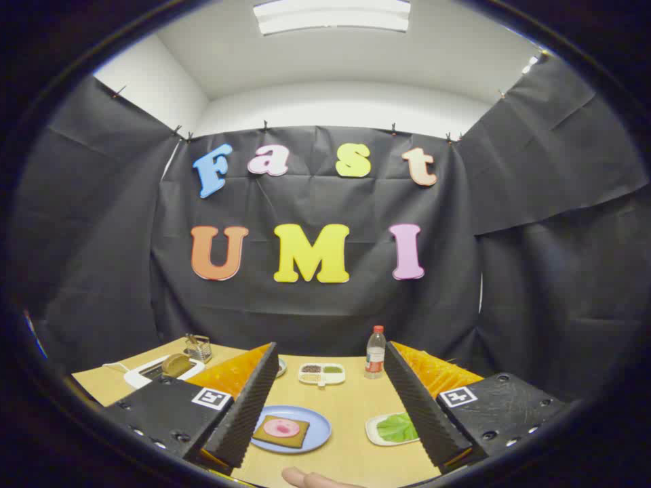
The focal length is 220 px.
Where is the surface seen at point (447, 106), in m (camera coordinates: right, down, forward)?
(0.956, -1.300, 1.196)

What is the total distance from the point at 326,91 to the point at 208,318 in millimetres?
1855

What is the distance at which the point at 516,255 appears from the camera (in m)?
0.68

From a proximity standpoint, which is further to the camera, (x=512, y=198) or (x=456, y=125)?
(x=456, y=125)

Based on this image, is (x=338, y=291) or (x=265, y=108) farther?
(x=265, y=108)

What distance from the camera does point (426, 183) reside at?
3.452 feet

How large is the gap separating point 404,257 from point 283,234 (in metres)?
0.59

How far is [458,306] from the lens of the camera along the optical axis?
90.3 centimetres

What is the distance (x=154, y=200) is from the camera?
0.91 metres

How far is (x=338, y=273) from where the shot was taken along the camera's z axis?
1004 mm

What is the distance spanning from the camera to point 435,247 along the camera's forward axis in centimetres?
100.0

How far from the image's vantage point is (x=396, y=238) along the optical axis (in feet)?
3.33

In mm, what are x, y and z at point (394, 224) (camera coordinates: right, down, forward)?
(337, -110, 1037)

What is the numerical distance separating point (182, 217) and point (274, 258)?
0.59 meters

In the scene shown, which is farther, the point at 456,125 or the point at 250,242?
the point at 456,125

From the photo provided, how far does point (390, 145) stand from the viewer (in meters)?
1.12

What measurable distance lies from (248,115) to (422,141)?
1185 millimetres
